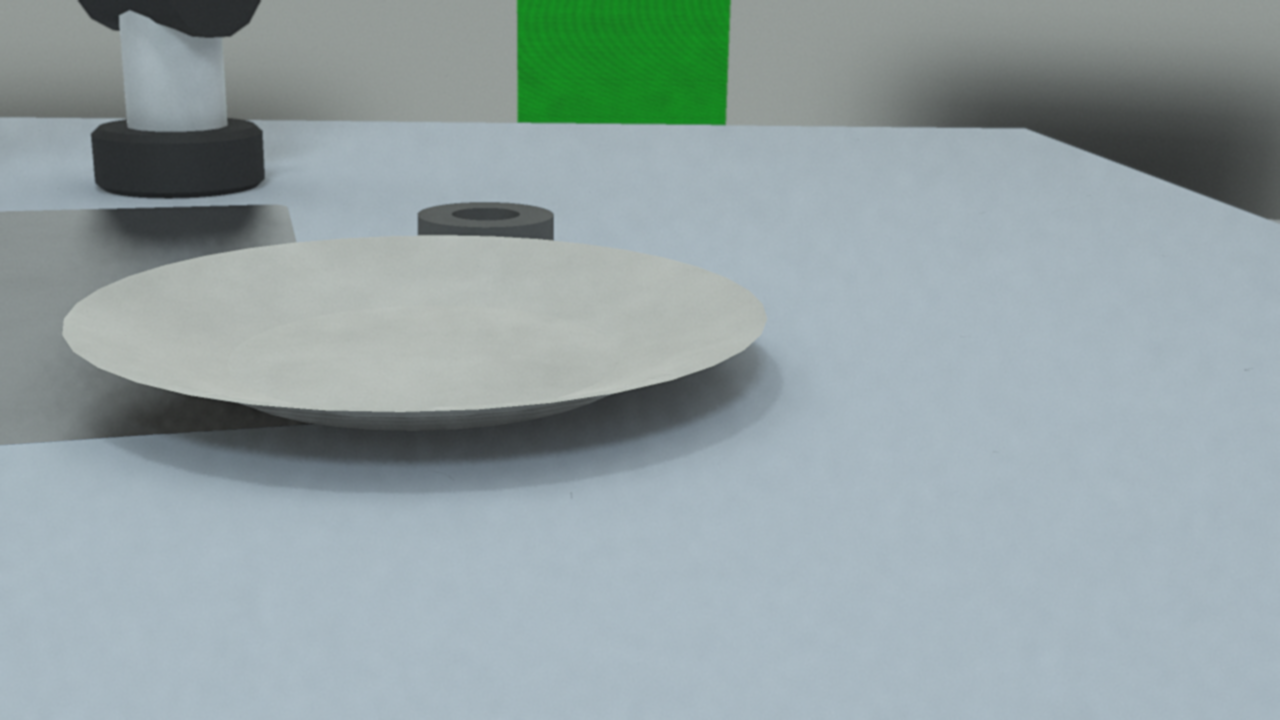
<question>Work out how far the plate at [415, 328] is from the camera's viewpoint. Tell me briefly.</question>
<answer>527 millimeters.</answer>
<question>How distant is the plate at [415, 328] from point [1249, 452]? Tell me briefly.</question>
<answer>Somewhere around 286 millimeters.</answer>
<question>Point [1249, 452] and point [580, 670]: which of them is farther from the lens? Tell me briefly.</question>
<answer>Probably point [1249, 452].</answer>
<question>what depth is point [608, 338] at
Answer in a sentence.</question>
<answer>It's about 520 millimeters away.</answer>
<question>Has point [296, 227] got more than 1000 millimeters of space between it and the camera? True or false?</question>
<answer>False</answer>
